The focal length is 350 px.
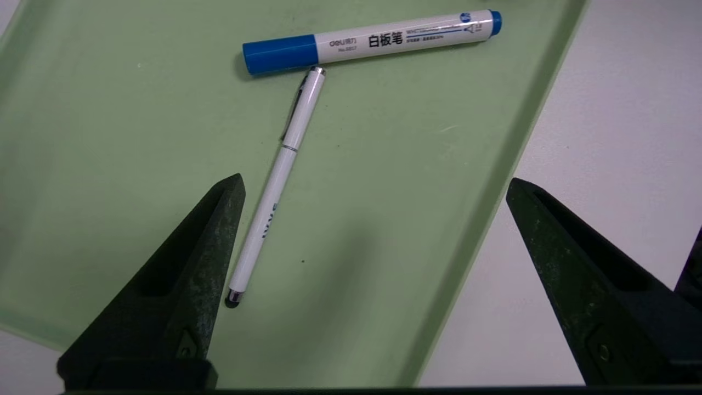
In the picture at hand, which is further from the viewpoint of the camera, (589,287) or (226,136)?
(226,136)

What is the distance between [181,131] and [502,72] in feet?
0.616

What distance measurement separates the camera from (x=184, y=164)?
7.59 inches

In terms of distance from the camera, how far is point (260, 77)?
0.645 ft

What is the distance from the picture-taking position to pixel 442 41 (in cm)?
19.7

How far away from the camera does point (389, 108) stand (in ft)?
0.668

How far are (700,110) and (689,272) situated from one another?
104mm

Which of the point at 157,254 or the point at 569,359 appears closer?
the point at 157,254

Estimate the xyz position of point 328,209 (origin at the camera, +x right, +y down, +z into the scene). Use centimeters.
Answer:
(-1.2, 0.5, 20.1)

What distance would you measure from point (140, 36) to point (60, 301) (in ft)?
0.488

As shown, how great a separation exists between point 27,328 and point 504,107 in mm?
292

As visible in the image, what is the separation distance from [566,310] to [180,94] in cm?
20.0

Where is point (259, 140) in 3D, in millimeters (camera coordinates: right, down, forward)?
(-50, -33, 197)

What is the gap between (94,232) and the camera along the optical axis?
0.188m

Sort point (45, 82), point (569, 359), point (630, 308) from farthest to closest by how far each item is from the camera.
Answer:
point (569, 359) → point (45, 82) → point (630, 308)

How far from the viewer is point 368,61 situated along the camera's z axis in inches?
7.98

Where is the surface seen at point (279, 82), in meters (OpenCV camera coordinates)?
(-0.039, -0.066, 0.198)

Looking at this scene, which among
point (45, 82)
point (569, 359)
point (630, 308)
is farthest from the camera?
point (569, 359)

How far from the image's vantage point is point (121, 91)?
0.189 m

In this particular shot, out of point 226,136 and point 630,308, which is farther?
point 226,136

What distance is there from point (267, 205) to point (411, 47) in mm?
118

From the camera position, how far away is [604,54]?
0.715ft

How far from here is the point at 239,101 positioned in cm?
19.6
